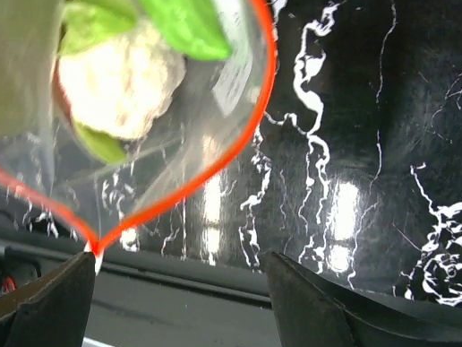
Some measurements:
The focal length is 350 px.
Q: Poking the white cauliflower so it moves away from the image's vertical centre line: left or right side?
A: right
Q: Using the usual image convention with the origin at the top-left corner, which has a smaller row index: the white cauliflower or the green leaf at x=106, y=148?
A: the white cauliflower
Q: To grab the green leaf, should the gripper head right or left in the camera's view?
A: left
